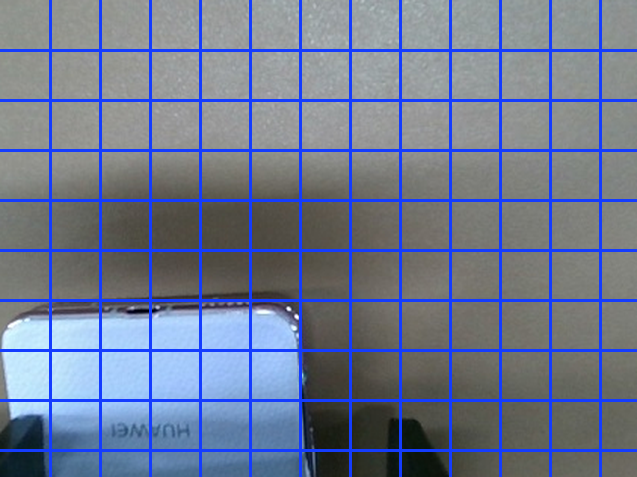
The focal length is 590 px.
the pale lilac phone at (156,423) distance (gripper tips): 0.029 m.
